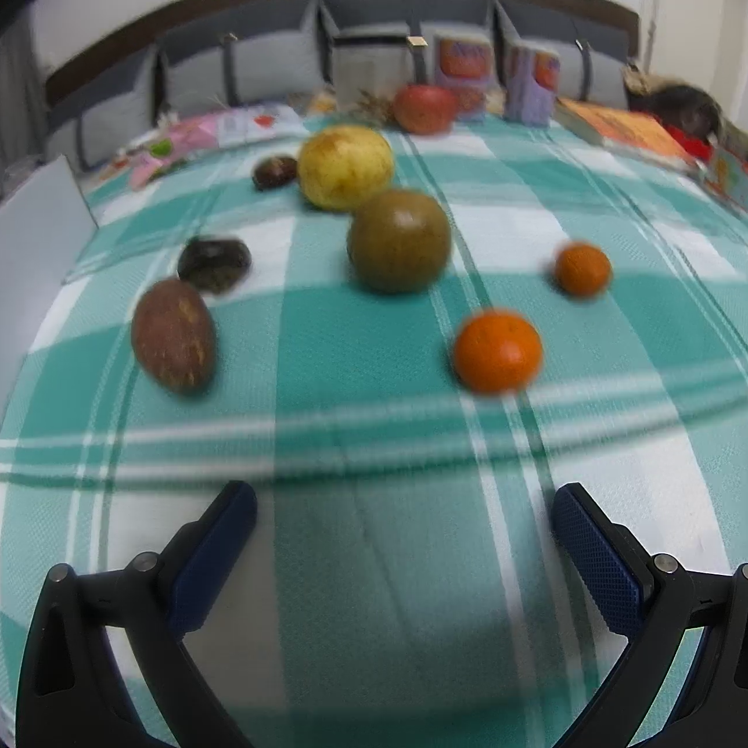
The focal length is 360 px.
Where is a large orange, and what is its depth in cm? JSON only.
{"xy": [497, 350], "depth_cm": 11.8}
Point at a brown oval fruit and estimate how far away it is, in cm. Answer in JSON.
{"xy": [172, 335], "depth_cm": 11.2}
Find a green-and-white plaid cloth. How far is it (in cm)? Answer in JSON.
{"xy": [348, 372], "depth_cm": 13.8}
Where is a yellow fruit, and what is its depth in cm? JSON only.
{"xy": [345, 167], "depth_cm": 17.5}
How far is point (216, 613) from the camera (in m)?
0.09
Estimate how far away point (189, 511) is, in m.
0.11
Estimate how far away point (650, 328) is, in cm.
15.3
